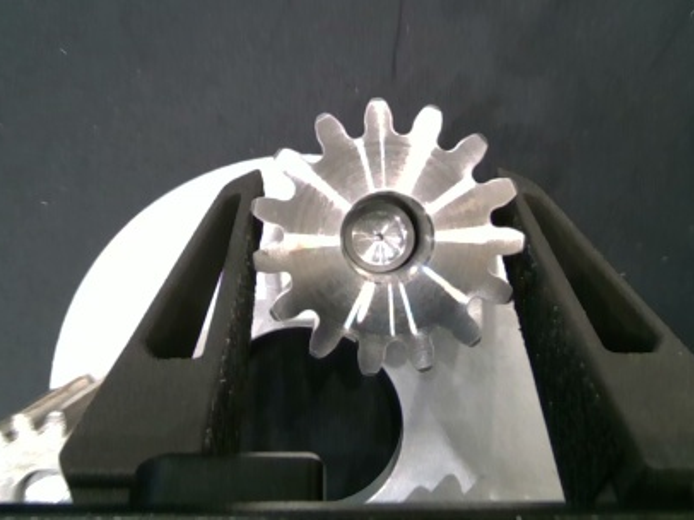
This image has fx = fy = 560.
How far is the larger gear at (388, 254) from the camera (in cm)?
10.0
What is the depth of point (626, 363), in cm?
7.5
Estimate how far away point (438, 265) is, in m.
0.096
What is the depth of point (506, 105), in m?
0.144
